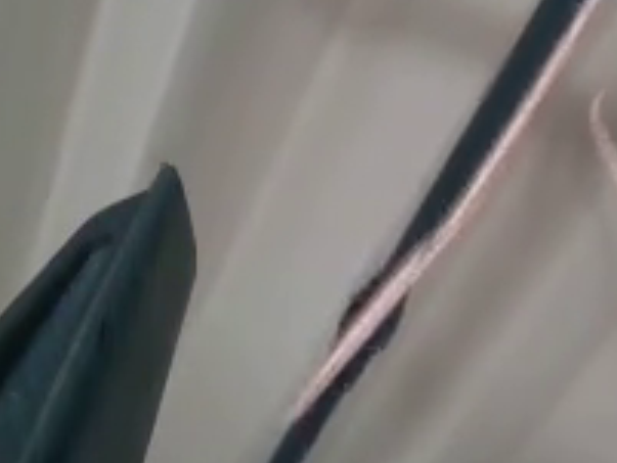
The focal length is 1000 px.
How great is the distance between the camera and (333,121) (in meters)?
0.88

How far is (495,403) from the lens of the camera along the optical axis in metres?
1.07

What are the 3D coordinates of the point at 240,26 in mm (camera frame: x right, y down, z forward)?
(-50, -168, 845)

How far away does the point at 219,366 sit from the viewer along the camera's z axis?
44.09 inches

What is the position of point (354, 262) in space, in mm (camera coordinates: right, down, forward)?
(48, 30, 967)

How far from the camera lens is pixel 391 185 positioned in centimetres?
90.2

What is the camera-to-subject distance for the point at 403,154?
2.887 ft

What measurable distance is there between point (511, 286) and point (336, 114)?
0.807ft

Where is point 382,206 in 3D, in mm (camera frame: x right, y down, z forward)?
(71, -22, 919)

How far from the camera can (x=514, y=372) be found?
1031 millimetres

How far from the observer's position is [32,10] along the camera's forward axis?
87.0 cm

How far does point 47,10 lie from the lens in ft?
2.87

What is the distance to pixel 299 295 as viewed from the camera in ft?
3.35
